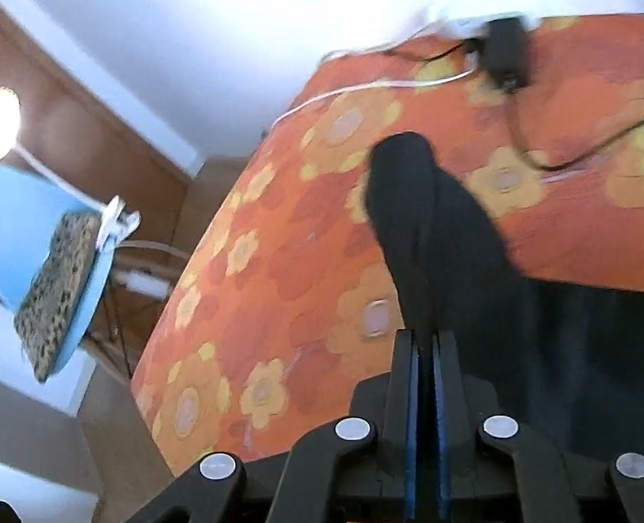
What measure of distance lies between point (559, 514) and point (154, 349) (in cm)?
62.7

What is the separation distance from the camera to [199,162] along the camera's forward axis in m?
1.910

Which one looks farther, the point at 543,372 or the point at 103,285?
the point at 103,285

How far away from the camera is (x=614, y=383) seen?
0.613ft

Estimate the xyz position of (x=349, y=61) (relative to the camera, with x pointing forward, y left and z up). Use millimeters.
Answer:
(634, -34, 318)

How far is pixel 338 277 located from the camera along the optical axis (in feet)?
1.321

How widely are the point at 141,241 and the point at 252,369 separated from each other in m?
1.459

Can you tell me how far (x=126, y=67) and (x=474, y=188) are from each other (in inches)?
56.43

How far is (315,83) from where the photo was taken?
2.217ft

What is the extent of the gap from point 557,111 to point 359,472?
1.172 feet

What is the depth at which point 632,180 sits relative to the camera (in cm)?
24.4

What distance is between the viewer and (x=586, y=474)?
62 millimetres

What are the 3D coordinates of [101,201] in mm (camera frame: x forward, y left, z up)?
(1573, 913, 222)

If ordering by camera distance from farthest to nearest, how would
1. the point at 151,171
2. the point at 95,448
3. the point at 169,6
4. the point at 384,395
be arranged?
the point at 151,171 → the point at 95,448 → the point at 169,6 → the point at 384,395

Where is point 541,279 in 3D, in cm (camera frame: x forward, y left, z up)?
(25.4, -14.2, -1.3)

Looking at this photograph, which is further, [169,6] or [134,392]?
[169,6]

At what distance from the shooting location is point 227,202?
64.9 cm

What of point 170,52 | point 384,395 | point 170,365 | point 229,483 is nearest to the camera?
point 229,483

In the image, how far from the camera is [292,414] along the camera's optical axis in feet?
1.183

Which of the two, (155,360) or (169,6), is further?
(169,6)

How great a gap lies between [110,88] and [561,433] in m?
1.880

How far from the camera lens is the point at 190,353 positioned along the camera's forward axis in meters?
0.517

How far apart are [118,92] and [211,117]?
0.609 m
